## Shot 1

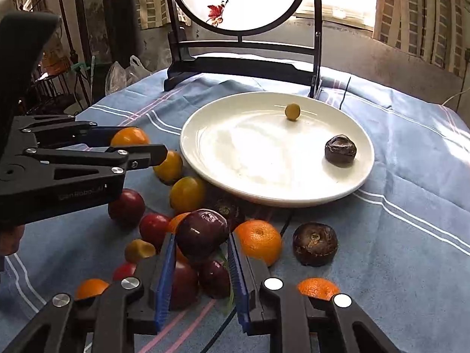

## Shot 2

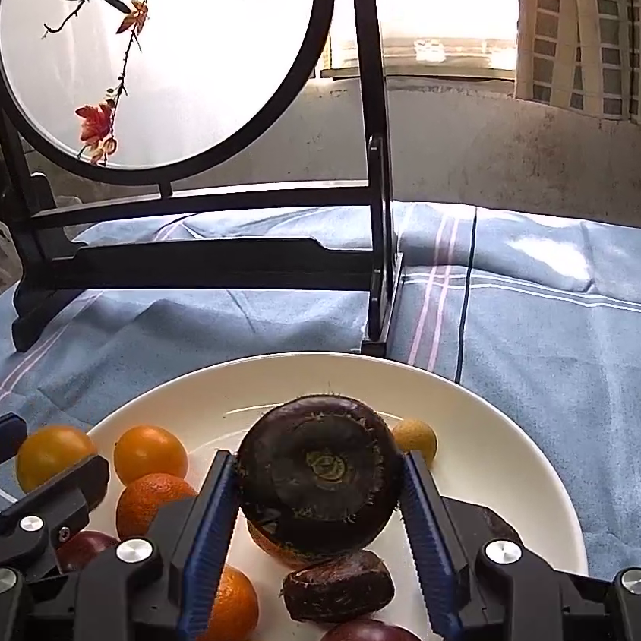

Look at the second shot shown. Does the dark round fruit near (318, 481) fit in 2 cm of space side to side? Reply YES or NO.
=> NO
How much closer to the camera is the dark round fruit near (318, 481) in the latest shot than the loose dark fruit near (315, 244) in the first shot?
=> 6 cm
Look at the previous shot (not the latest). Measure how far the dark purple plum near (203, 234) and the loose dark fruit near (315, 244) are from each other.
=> 11 cm
